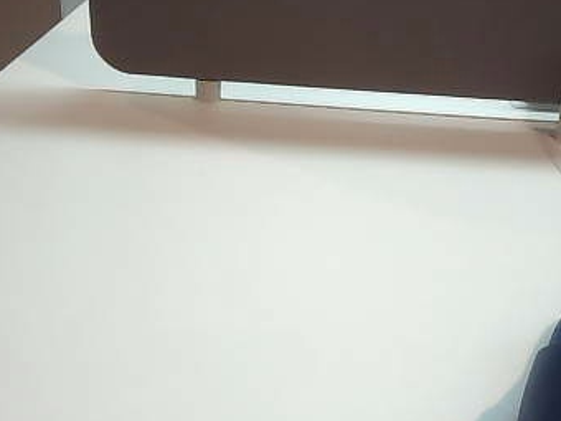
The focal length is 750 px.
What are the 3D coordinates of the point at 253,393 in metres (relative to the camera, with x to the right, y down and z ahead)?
(-0.013, 0.085, 0.348)

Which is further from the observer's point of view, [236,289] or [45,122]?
[45,122]

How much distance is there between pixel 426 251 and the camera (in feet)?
1.560

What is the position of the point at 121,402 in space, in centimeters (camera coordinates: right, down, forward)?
(-7.2, 8.6, 33.9)

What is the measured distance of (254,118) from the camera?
681 mm

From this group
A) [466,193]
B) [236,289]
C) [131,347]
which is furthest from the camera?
[466,193]

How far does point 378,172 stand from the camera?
58.3 cm

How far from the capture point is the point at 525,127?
2.277 ft

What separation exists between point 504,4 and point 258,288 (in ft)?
1.223

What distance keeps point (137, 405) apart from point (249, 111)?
400 millimetres

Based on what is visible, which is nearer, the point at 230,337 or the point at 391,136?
the point at 230,337

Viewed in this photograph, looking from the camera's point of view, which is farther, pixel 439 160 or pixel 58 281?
pixel 439 160

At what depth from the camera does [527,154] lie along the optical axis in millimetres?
638

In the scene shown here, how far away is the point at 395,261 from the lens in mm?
463

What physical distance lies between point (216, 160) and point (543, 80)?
1.029 feet

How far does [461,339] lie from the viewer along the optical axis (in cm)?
39.4

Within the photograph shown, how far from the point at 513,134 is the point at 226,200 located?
300mm

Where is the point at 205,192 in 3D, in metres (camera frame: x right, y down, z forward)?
(-0.053, -0.013, 0.536)

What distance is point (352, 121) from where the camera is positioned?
0.686 meters

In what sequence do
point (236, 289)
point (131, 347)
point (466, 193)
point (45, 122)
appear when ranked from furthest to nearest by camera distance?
point (45, 122), point (466, 193), point (236, 289), point (131, 347)

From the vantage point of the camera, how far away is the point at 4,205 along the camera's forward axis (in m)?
0.502

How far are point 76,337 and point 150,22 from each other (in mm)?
372

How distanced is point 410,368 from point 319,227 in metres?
0.151
